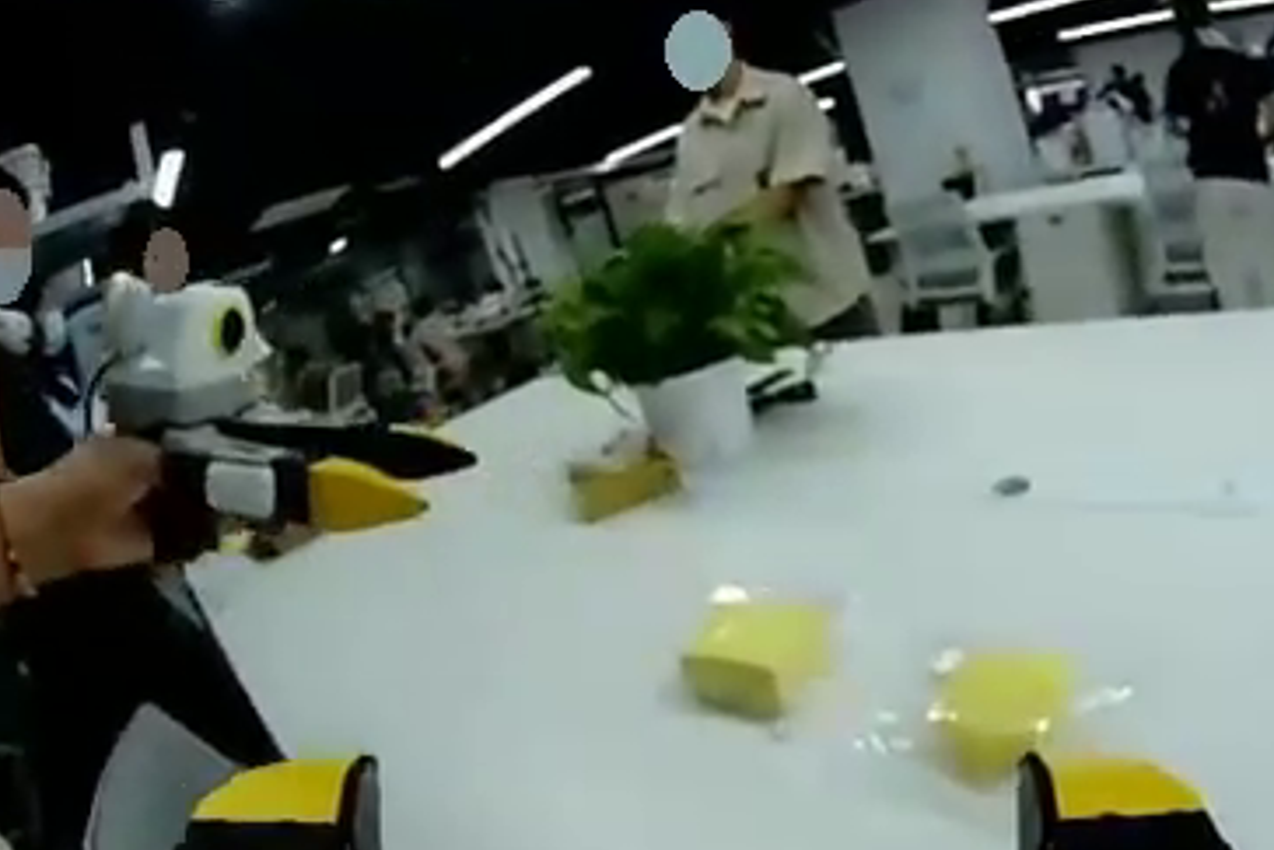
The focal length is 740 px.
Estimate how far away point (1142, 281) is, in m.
2.976
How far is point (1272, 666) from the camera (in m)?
0.322
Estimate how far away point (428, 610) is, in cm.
80.5
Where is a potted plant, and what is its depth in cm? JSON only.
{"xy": [663, 327], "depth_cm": 86.6}
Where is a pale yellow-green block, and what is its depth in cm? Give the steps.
Pixel: (754, 659)
Opposite edges: (688, 652), (827, 666)
Span in the image = √((827 − 688)² + (666 − 652)²) = 140 px
Physical span ≈ 9.5 cm
Distance = focal length × physical span ÷ span in the image = 740 × 9.5 ÷ 140 = 50.2 cm
